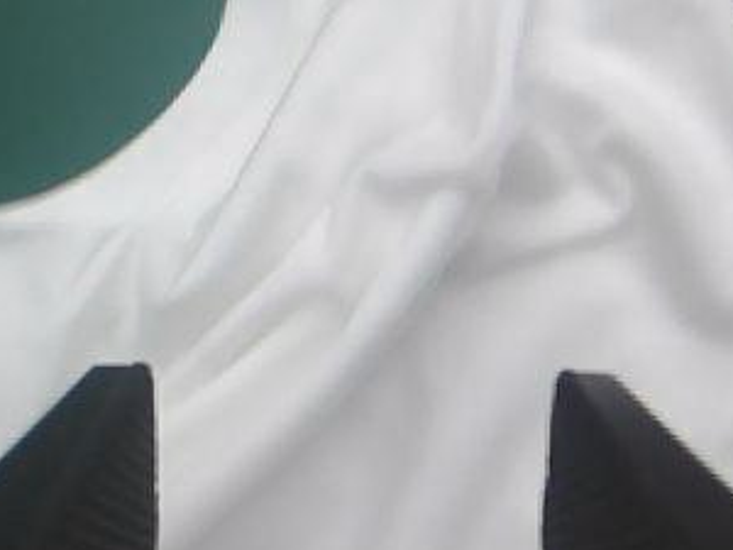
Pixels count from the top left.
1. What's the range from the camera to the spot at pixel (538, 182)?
The depth is 28.8 centimeters.
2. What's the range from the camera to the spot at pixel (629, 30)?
The depth is 28.2 centimeters.
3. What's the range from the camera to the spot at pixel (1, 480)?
The depth is 9.6 centimeters.
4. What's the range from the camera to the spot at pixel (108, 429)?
The depth is 10.4 centimeters.
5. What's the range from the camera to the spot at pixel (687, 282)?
The depth is 28.3 centimeters.
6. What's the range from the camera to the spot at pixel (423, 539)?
The depth is 29.7 centimeters.
